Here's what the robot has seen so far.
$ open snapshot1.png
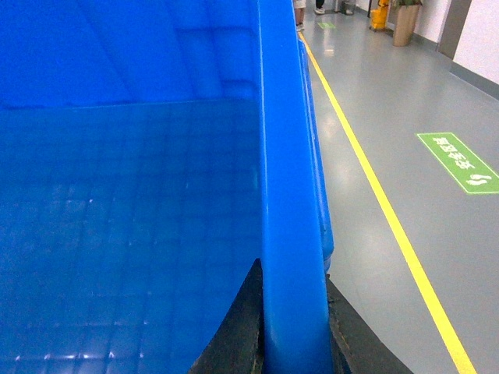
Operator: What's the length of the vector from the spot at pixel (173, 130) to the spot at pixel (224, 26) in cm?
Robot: 10.4cm
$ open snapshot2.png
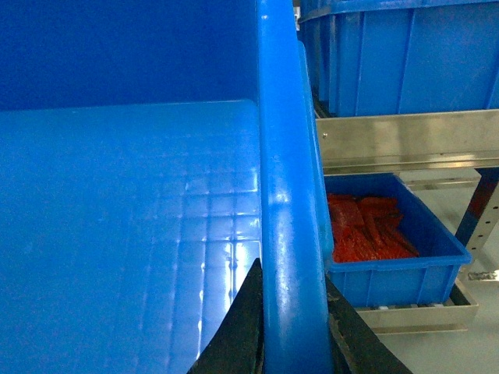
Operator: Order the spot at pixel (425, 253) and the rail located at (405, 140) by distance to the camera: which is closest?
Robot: the rail located at (405, 140)
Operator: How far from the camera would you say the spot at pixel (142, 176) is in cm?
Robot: 27.9cm
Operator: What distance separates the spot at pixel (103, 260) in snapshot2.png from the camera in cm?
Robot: 24.6cm
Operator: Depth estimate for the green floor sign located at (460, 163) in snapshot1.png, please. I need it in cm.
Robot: 204.4cm
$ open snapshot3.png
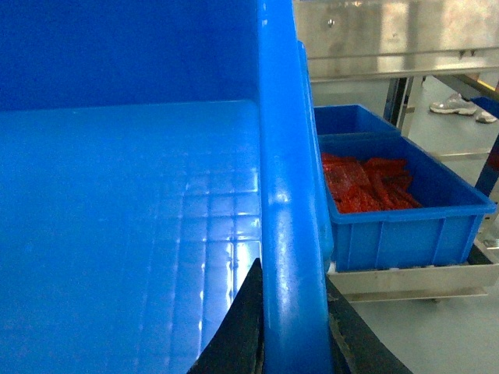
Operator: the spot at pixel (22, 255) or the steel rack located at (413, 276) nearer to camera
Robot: the spot at pixel (22, 255)
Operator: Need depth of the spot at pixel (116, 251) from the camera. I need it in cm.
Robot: 25.0cm
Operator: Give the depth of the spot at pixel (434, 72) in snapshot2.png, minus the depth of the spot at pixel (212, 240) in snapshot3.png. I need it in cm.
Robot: 20.0cm
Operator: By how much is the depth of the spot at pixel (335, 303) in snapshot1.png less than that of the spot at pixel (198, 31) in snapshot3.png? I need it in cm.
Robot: 16.4cm
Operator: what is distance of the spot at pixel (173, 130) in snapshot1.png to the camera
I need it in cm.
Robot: 29.7cm
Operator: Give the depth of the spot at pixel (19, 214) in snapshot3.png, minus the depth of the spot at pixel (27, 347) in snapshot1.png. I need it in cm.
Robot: 4.6cm
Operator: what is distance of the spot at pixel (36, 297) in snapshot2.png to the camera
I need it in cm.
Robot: 23.3cm
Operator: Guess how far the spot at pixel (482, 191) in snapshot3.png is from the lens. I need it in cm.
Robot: 79.0cm
